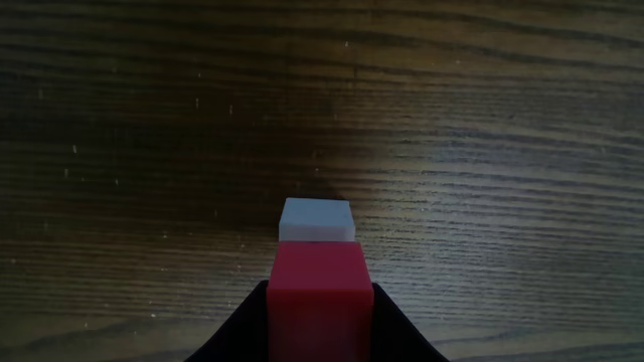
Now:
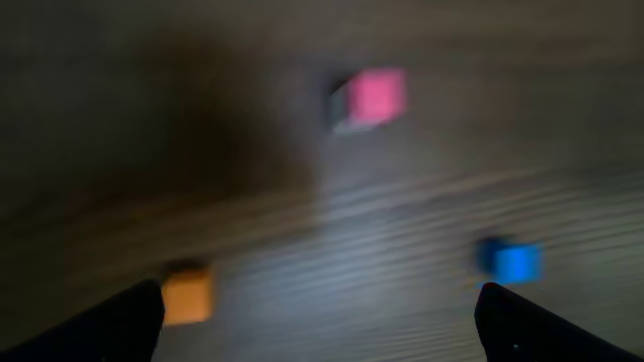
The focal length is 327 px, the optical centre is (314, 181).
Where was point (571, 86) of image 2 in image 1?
out of view
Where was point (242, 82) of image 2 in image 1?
[129, 163]
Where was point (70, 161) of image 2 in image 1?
out of view
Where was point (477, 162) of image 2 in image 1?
[550, 311]
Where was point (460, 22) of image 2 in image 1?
[587, 46]
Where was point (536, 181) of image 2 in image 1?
out of view
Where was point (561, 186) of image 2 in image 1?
out of view
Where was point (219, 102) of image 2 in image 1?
[94, 194]
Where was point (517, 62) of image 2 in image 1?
out of view
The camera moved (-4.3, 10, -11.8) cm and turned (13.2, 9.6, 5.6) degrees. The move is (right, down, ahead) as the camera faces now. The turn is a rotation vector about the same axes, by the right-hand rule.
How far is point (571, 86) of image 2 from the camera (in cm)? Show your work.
In image 1: out of view, so can't triangulate
Depth by eye ~ 27.9 cm
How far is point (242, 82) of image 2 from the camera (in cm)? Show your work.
In image 1: (129, 163)
Lens distortion: small
Without the rotation = (129, 163) rotated by (-13.2, -9.6, -5.6) degrees = (46, 265)
Disparity in x = 46 - 242 = -196 px
Pixels from centre = 46 - 314 = -268 px
Depth = (focal length * move right - pixels from centre * move ahead) / disparity = (327 * (-4.3) - (-268) * (-11.8)) / (-196) = (-1406.1 - 3162.4) / (-196) = -4568.5 / (-196) = 23.3 cm
